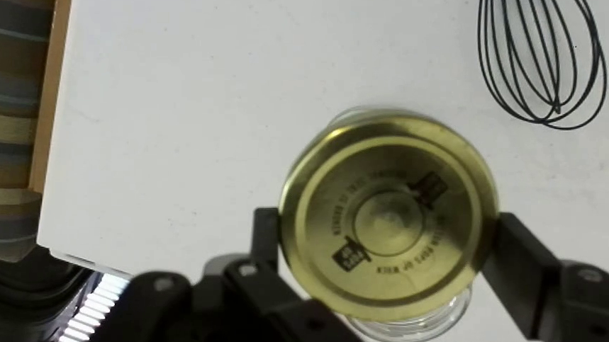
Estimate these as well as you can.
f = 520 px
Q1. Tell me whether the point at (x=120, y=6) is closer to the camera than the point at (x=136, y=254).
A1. yes

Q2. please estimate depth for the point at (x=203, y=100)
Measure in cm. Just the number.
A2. 38.0

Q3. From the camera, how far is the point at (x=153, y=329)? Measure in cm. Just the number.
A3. 9.7

